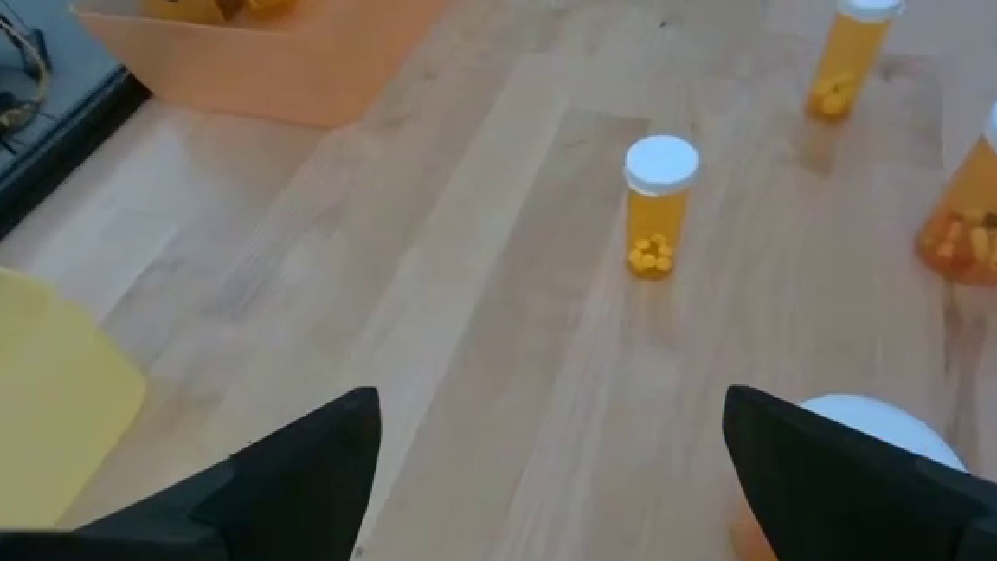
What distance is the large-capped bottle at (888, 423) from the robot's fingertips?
approximately 9.2 cm

